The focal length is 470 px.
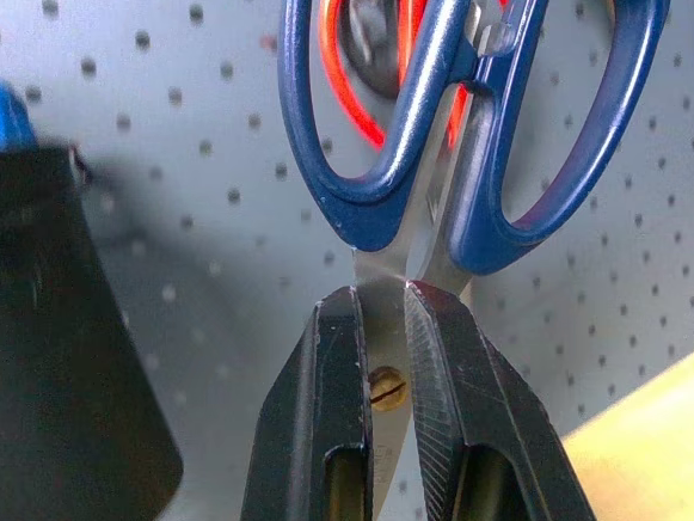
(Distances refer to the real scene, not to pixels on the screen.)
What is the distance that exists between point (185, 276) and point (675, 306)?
0.300 meters

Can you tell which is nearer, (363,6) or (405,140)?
(405,140)

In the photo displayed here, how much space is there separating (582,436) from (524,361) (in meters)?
0.072

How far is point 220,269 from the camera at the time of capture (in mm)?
218

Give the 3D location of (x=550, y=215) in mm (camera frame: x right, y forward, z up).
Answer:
(47, 110, 10)

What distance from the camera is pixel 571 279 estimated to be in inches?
10.89

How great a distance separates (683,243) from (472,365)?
0.959 ft

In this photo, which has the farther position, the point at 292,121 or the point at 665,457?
the point at 665,457

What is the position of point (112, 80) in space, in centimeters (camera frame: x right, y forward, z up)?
(-9.5, 18.7, 7.3)

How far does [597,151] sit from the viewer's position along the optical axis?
0.109 meters

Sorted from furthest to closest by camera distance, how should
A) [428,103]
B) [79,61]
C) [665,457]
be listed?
[665,457] → [79,61] → [428,103]

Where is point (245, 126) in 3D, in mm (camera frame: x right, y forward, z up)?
(-44, 204, 59)

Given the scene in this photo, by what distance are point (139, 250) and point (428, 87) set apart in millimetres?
161

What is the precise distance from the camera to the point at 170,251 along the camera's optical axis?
0.691 feet

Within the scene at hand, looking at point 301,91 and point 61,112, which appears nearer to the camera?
point 301,91

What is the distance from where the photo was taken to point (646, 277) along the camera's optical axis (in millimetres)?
290

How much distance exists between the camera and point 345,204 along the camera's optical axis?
0.096 m

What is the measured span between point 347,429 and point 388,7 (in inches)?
7.33

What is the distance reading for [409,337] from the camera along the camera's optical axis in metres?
0.092

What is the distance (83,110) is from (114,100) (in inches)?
0.51

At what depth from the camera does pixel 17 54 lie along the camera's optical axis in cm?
17.7

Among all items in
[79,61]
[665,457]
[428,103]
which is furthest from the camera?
[665,457]

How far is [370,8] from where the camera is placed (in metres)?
0.195
